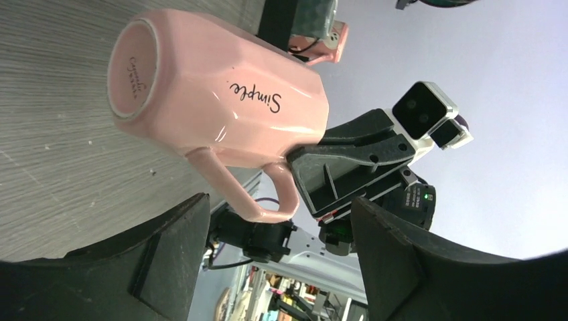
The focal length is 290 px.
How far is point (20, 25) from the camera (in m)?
0.156
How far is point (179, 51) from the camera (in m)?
0.118
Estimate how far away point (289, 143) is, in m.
0.173
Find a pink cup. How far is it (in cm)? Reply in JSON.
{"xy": [214, 95], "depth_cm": 12.7}
